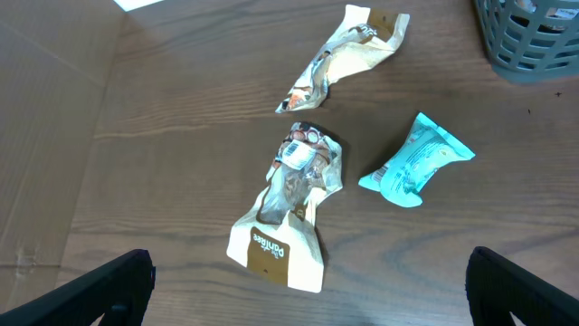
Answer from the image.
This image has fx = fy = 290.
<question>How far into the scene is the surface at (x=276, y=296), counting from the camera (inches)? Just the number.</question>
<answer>15.7</answer>
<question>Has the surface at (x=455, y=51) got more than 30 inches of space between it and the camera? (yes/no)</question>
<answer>No.</answer>
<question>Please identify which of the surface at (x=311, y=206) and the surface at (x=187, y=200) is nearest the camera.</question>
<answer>surface at (x=311, y=206)</answer>
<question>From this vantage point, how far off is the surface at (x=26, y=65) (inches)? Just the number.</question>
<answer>20.9</answer>
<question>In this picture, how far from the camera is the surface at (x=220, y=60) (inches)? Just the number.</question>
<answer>22.4</answer>
